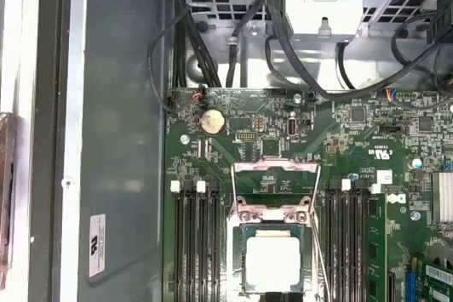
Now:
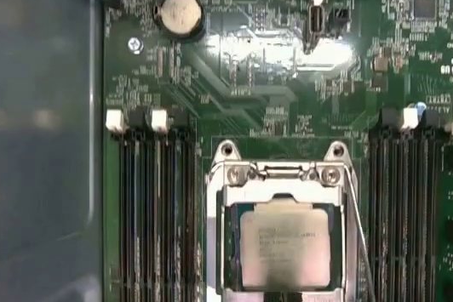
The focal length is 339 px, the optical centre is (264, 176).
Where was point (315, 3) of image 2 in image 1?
[291, 117]
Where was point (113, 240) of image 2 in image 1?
[170, 256]
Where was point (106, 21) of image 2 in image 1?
[167, 124]
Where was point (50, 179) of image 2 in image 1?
[144, 222]
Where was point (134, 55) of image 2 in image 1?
[183, 145]
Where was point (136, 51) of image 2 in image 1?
[185, 142]
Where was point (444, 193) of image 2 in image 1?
[369, 227]
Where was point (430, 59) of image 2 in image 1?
[362, 145]
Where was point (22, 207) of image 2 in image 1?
[136, 238]
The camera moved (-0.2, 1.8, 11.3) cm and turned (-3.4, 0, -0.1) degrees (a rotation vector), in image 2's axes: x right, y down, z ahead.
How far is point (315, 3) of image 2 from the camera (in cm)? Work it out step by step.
Match in image 1: (291, 117)
Lens distortion: small
Corrected for the turn = (291, 117) rotated by (3.4, 0, 0.1) degrees = (291, 96)
Shift in y = 96 − 3 = 93 px
Pixels from centre = 96 − 176 = -80 px
Depth = (focal length × move down − pixels from centre × move ahead) / shift = (339 × 1.8 − (-80) × 11.3) / 93 = (610.2 − (-904)) / 93 = 1514.2 / 93 = 16.3 cm
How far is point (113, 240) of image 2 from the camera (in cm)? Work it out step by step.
Match in image 1: (170, 256)
Lens distortion: small
Corrected for the turn = (170, 256) rotated by (3.4, 0, 0.1) degrees = (171, 235)
Shift in x = 171 − 113 = 58 px
Pixels from centre = 171 − 264 = -93 px
Depth = (focal length × move right − pixels from centre × move ahead) / shift = (339 × (-0.2) − (-93) × 11.3) / 58 = (-67.8 − (-1050.9)) / 58 = 983.1 / 58 = 16.9 cm
